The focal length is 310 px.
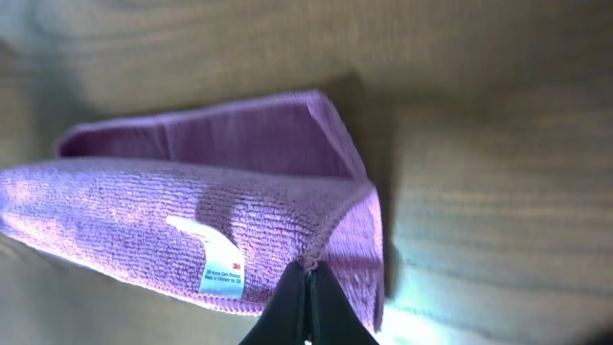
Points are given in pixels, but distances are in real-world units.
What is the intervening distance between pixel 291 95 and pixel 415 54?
6.7cm

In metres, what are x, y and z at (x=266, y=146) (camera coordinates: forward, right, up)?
(0.180, -0.021, 0.014)

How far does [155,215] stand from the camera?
0.469 feet

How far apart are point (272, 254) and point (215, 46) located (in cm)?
14.7

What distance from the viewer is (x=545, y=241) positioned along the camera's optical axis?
12.8 centimetres

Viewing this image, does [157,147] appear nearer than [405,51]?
No

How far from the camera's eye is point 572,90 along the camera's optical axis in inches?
4.69

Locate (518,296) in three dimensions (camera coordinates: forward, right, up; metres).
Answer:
(0.134, 0.094, -0.055)

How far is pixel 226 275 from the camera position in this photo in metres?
0.120

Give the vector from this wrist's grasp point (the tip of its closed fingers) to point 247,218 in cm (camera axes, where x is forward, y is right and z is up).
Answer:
(2.1, -2.1, 1.7)

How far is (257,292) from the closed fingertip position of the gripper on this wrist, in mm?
28

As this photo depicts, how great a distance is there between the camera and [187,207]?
0.439 ft

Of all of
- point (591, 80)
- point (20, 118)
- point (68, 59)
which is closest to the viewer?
point (591, 80)

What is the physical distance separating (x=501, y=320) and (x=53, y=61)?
1.280 feet

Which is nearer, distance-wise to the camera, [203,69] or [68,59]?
[203,69]

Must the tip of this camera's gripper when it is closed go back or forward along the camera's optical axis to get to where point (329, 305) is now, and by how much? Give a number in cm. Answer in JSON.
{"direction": "back", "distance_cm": 2.7}

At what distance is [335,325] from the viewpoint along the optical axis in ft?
0.200

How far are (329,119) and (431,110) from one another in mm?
50

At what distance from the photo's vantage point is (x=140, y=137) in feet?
0.758

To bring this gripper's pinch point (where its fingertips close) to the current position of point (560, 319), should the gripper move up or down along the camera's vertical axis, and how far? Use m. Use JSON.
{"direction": "down", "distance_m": 0.027}

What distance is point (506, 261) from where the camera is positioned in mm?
135

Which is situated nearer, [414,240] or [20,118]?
[414,240]

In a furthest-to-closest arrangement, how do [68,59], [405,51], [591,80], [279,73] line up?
[68,59] > [279,73] > [405,51] > [591,80]

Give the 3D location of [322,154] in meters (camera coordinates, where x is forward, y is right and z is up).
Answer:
(0.166, 0.010, 0.009)

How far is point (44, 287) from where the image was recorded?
0.341 meters

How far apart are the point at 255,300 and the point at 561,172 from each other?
0.131 meters

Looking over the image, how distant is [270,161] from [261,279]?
0.269 ft
